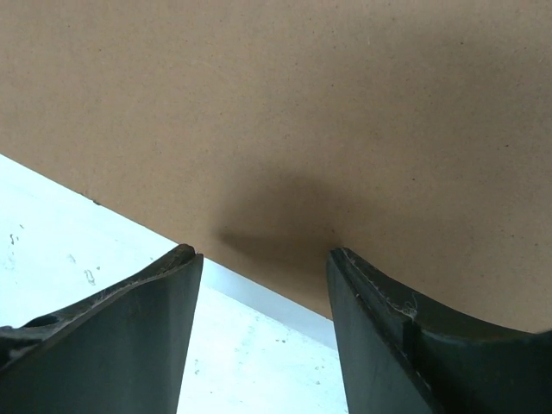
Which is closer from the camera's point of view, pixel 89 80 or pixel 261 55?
pixel 261 55

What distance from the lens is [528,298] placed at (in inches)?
5.36

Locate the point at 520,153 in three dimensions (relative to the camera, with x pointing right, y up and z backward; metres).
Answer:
(0.078, 0.017, -0.119)

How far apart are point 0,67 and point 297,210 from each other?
0.150 m

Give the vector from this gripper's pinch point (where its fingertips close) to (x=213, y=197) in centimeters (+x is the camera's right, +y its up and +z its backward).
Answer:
(-2.1, 2.2, -0.8)

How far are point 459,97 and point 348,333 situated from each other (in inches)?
3.20

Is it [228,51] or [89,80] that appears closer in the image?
[228,51]

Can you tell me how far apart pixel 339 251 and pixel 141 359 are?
7.6 centimetres

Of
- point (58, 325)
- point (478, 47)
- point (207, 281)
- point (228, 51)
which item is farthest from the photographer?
point (207, 281)

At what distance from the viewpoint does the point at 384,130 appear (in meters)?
0.128

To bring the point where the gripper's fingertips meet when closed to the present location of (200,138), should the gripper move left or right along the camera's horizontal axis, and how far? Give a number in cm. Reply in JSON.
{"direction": "left", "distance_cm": 2.5}

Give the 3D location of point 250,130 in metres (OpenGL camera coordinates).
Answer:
(-0.010, 0.029, -0.142)

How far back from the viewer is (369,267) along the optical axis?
0.114m

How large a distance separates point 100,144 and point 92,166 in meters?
0.013

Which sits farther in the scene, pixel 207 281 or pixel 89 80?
pixel 207 281

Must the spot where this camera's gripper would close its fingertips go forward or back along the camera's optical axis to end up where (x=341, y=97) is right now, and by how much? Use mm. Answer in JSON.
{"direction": "back", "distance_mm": 21}

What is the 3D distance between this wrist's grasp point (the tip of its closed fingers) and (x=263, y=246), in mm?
9

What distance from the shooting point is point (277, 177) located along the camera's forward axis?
0.146 m

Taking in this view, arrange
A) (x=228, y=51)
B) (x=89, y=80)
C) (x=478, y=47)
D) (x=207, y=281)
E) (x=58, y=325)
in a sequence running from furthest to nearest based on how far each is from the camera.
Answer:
(x=207, y=281) → (x=89, y=80) → (x=228, y=51) → (x=478, y=47) → (x=58, y=325)

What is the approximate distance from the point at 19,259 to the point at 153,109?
0.178 meters

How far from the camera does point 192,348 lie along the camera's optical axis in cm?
23.6

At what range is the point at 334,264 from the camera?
13.7cm

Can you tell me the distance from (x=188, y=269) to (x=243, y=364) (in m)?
0.125

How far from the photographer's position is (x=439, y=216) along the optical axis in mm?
134

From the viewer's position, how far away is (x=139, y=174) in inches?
6.46

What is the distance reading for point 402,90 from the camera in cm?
12.2

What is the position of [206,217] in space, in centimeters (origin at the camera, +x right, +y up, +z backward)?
(-3.0, -0.5, -16.2)
